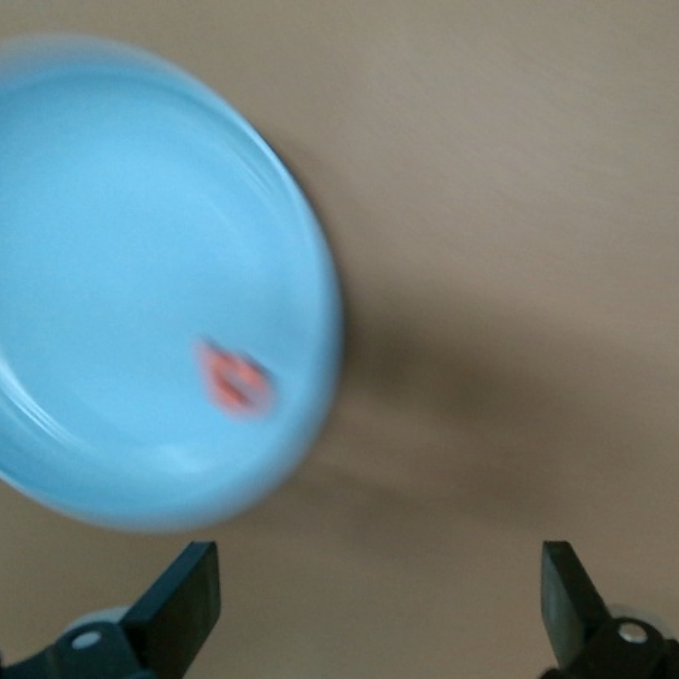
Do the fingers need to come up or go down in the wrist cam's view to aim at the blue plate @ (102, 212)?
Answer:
Up
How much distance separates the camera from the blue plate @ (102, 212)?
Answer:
~9.4 in
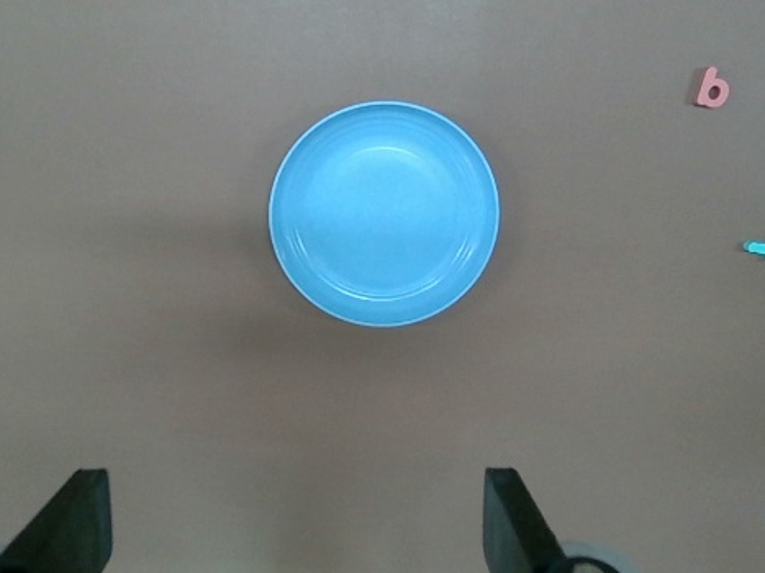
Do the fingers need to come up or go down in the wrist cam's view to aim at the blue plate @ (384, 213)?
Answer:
Up
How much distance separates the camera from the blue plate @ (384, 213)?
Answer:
~22.2 in
